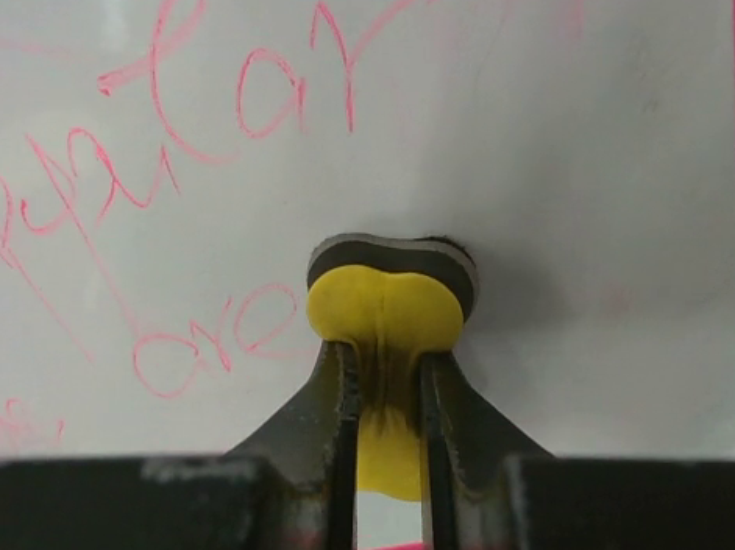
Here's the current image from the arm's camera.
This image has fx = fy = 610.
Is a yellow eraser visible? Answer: Yes
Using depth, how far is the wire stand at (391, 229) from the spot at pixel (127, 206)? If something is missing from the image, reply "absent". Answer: absent
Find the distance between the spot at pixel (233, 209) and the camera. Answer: 0.141 meters
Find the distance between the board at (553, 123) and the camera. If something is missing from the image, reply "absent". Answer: 0.126 meters
